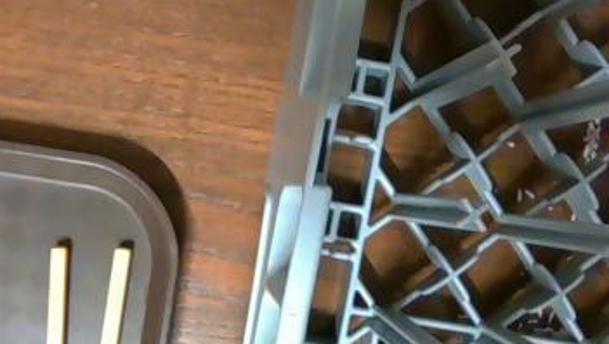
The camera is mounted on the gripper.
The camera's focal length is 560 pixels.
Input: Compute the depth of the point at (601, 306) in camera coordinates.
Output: The point at (601, 306) appears at a camera distance of 28.8 cm.
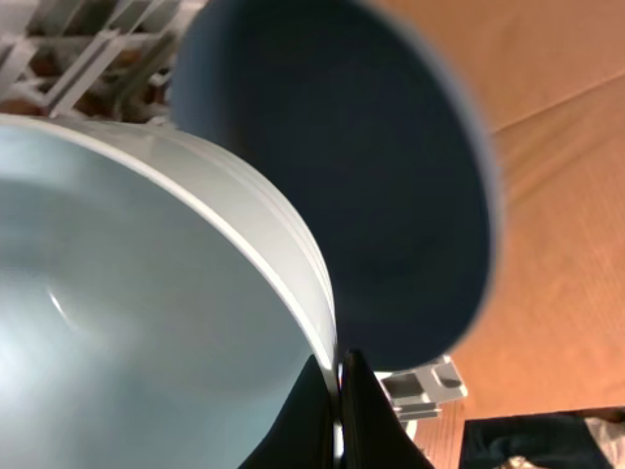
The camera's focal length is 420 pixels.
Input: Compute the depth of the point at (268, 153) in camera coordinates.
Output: The point at (268, 153) appears at a camera distance of 25.1 cm.
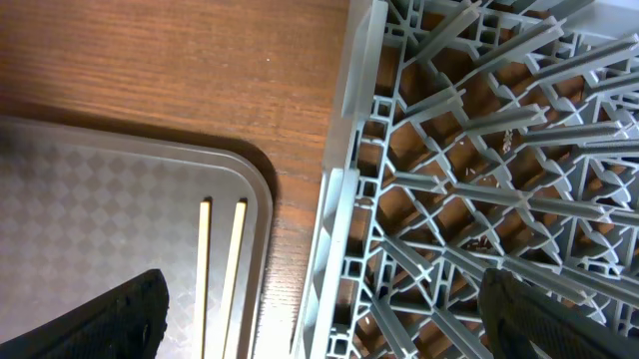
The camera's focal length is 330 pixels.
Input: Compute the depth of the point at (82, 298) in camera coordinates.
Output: The point at (82, 298) appears at a camera distance of 26.9 cm.
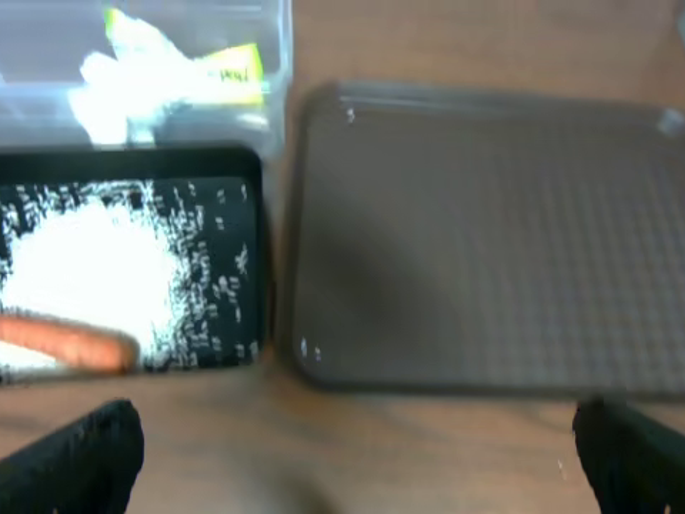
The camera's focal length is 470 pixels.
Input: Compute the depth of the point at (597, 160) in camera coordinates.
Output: The point at (597, 160) appears at a camera distance of 44.1 cm.
